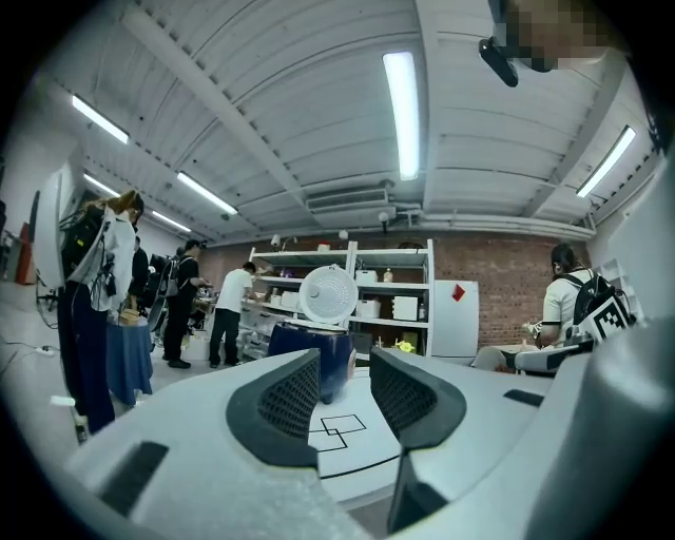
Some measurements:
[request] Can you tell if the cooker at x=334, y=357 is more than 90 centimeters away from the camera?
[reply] no
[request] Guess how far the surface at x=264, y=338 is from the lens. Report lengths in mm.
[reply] 2055 millimeters
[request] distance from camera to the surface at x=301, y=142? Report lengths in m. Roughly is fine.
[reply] 1.55 meters
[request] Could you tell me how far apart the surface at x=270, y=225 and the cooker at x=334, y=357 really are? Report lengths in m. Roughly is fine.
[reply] 3.89 meters
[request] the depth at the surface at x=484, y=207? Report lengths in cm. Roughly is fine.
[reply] 201 centimeters
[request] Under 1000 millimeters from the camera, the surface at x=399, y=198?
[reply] no
